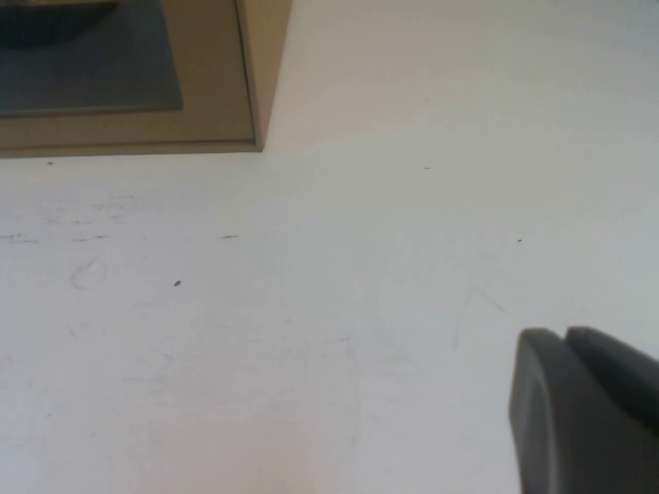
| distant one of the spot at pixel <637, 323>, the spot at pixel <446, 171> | spot at pixel <446, 171> |
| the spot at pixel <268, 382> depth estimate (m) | 0.281 |
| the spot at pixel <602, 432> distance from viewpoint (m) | 0.074 |
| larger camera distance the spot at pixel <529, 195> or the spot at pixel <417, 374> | spot at pixel <529, 195> |
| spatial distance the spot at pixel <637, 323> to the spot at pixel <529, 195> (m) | 0.110 |
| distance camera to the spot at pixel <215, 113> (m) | 0.404 |
